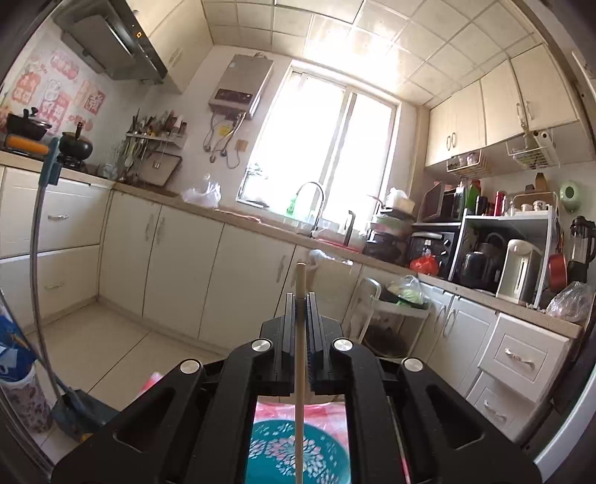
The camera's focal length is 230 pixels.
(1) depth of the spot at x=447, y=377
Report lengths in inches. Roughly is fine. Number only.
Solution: 29
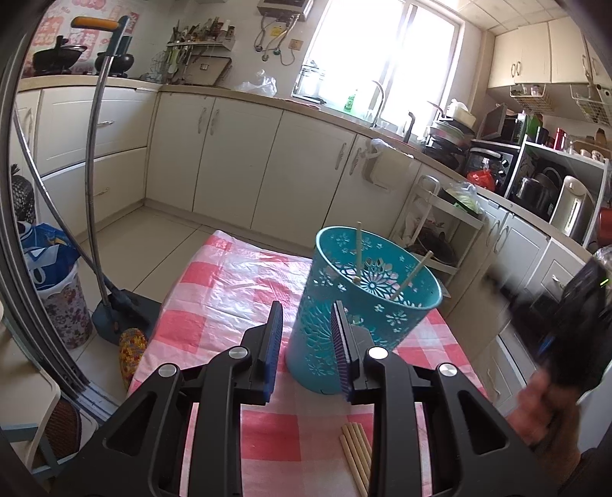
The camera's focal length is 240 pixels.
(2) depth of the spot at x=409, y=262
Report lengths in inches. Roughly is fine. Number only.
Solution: 10
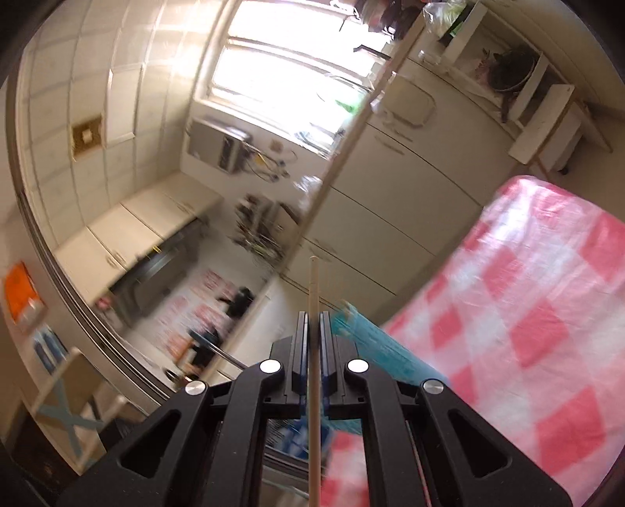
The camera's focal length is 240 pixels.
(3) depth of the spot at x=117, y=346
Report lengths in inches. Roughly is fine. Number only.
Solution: 20
